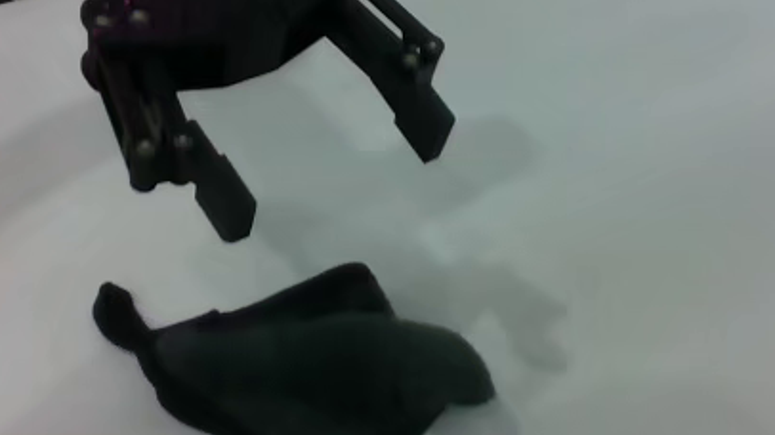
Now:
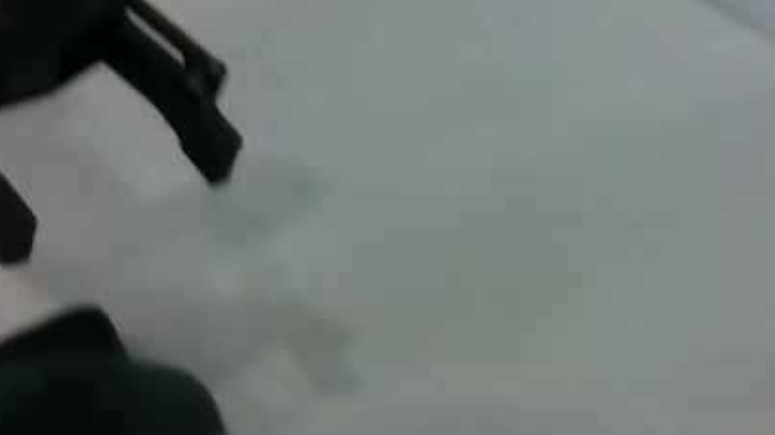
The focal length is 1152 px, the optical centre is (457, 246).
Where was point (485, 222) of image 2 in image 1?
[730, 179]
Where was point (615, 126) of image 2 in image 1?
out of view
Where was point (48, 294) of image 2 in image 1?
[310, 245]
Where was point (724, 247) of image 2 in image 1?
out of view
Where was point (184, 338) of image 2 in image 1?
[439, 293]
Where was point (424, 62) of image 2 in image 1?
[658, 5]
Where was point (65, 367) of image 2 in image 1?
[345, 326]
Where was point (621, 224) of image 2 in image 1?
out of view
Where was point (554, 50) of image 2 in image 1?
out of view
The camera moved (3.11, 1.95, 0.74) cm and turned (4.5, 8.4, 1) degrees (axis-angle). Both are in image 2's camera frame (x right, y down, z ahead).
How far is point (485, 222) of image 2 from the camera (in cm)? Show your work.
Same point in image 1: (730, 179)
Lens distortion: small
With the camera's turn undone = (730, 179) rotated by (-4.5, -8.4, -1) degrees = (556, 267)
Shift in x = 556 - 485 = 71 px
Pixels from centre = 556 - 457 = 99 px
Depth = (focal length * move right - pixels from centre * move ahead) / shift = (1152 * 3.11 - 99 * 0.74) / 71 = (3582.72 - 73.26) / 71 = 3509.46 / 71 = 49.4 cm
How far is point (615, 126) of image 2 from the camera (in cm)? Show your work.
Same point in image 1: out of view, so can't triangulate
Depth ≈ 56.5 cm
